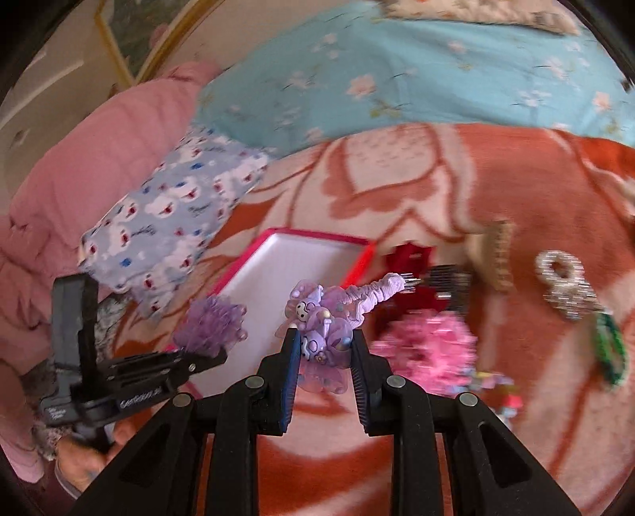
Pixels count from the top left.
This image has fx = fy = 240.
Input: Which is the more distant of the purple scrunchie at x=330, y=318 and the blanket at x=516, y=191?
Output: The blanket
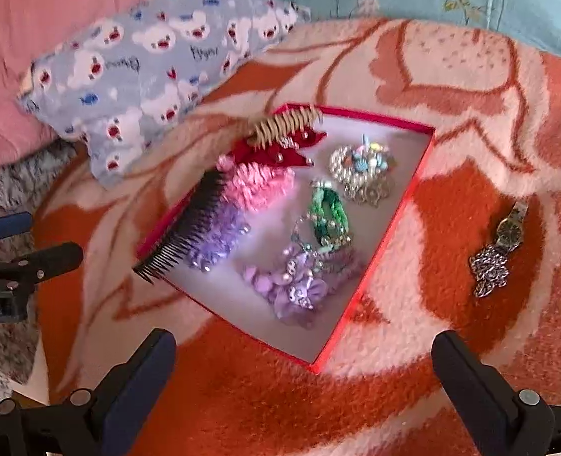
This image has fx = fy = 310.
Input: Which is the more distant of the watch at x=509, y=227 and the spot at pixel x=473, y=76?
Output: The spot at pixel x=473, y=76
